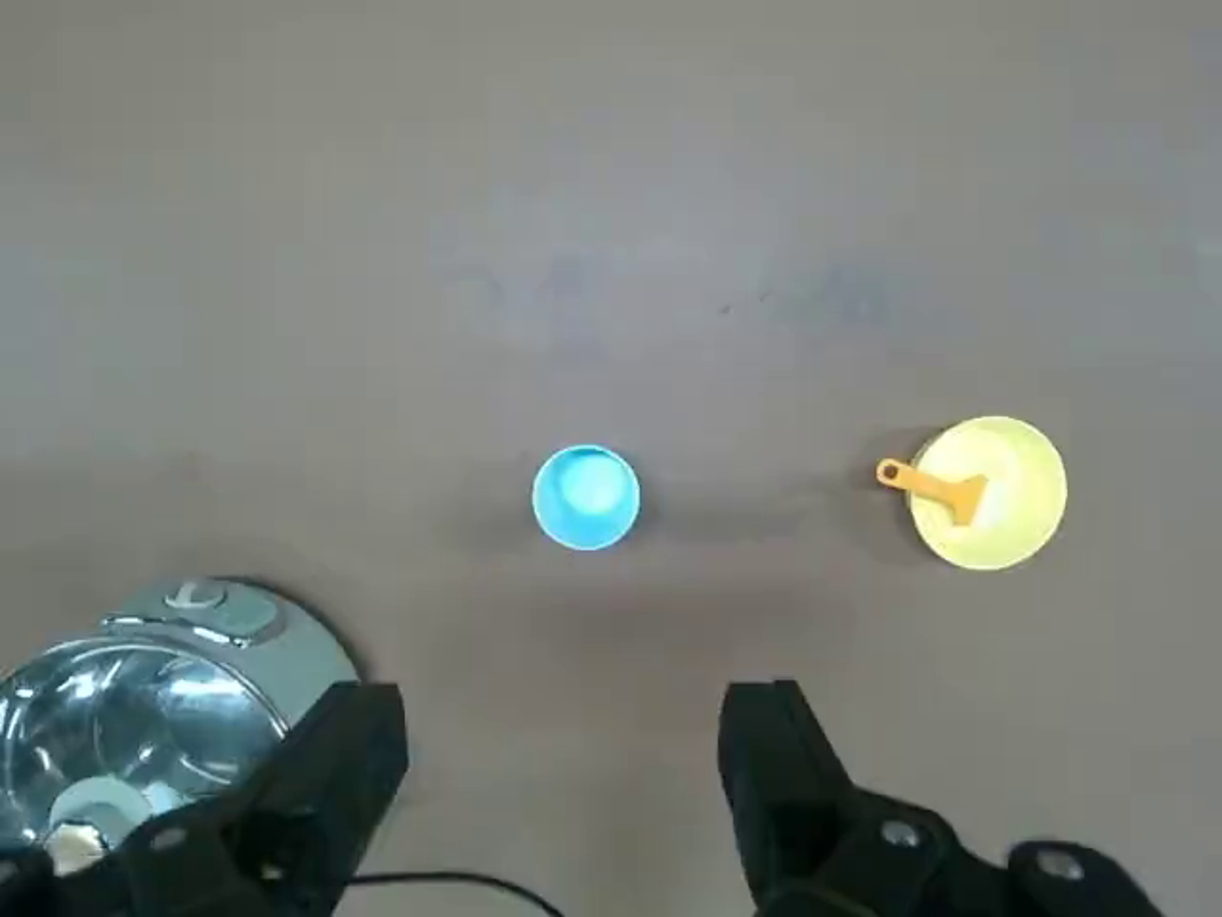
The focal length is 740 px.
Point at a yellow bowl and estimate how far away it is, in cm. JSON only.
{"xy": [1022, 518], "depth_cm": 58.6}
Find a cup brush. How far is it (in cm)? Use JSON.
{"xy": [932, 482], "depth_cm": 56.2}
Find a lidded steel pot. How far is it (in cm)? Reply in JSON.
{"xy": [155, 707], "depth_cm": 57.1}
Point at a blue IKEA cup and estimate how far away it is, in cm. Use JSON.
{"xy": [583, 497], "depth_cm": 60.3}
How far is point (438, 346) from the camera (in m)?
0.60
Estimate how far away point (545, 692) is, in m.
0.64
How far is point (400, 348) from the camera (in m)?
0.60
